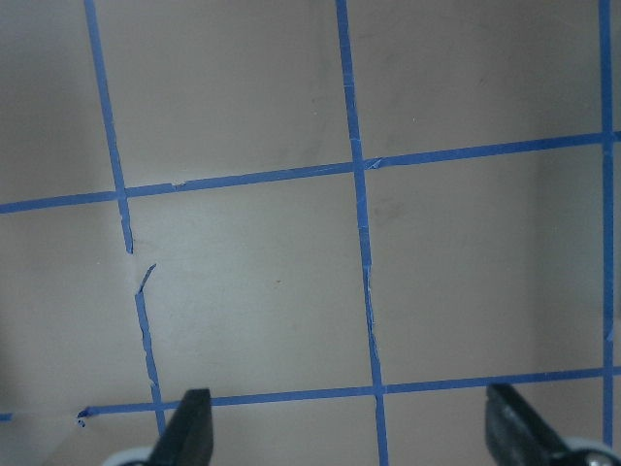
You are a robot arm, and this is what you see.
[INFO] the spot at pixel column 547, row 216 observed depth: 0.45m.
[INFO] more remote of the spot at pixel column 573, row 160 and the spot at pixel column 334, row 445: The spot at pixel column 334, row 445.
[INFO] the spot at pixel column 470, row 421 z distance from camera: 0.49m.
[INFO] true distance the spot at pixel column 23, row 416 to the spot at pixel column 573, row 160: 0.66m.
[INFO] sensor-to-spot at pixel column 595, row 400 distance: 0.47m.
[INFO] depth reading for the spot at pixel column 507, row 214: 0.45m.
[INFO] range to the spot at pixel column 23, row 416: 0.52m.
